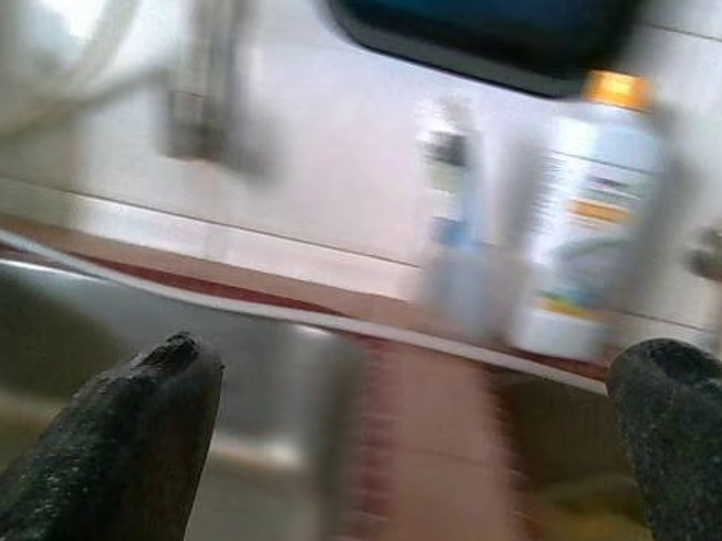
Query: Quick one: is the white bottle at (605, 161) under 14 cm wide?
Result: yes
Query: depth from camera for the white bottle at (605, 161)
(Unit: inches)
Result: It's roughly 18.3 in from the lens.
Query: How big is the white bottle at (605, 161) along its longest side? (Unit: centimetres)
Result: Roughly 22.7 cm at its longest.
